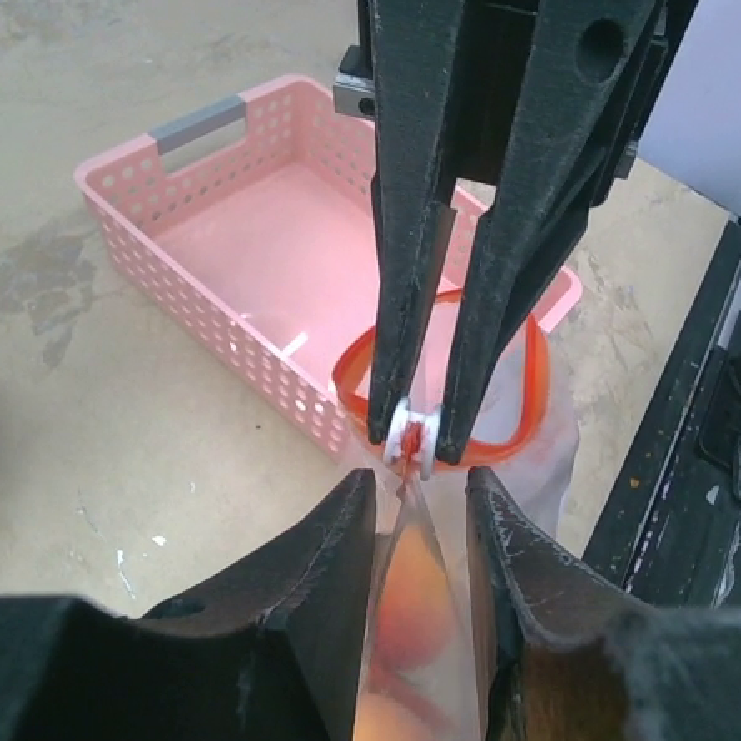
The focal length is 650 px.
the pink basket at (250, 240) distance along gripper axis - 34.5 cm.
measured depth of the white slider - 12.6 cm.
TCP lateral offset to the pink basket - 15.4 cm to the left.
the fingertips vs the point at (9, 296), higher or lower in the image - Lower.
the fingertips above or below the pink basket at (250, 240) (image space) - Below.
